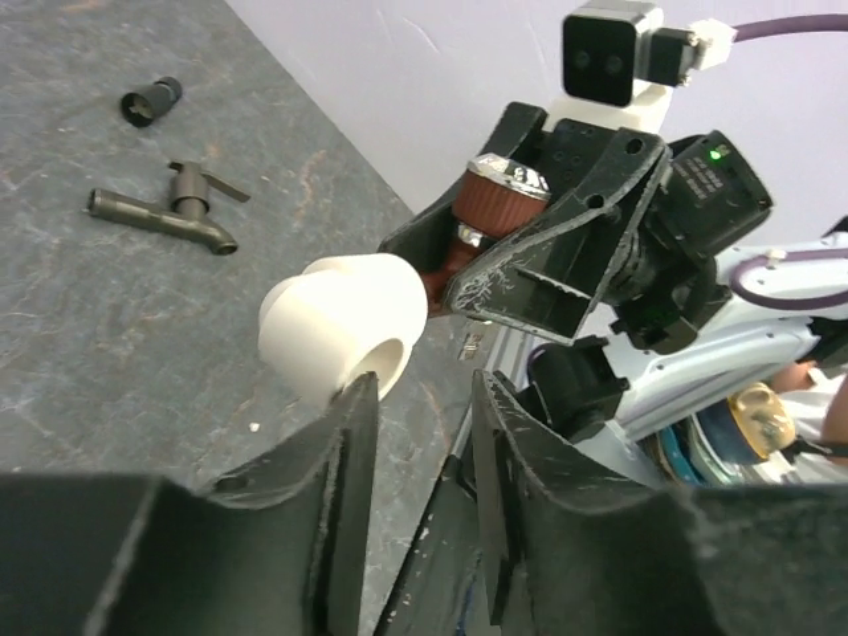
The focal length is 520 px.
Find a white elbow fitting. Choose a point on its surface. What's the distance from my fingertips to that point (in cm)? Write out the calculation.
Where the fingertips would meet: at (425, 384), depth ≈ 14.9 cm
White elbow fitting: at (339, 321), depth ≈ 14.0 cm
Forward = object depth - fingertip depth = 14.0 - 14.9 = -0.9 cm
Right of the fingertips ≈ -2.3 cm
Down from the fingertips ≈ -1.8 cm
Distance = sqrt(forward^2 + right^2 + down^2) = sqrt((-0.9)^2 + (-2.3)^2 + (-1.8)^2) = 3.1 cm
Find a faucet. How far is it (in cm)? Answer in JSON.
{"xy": [187, 221], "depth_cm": 39.8}
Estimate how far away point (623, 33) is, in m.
0.234
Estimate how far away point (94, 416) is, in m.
0.289
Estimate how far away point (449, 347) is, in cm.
61.2
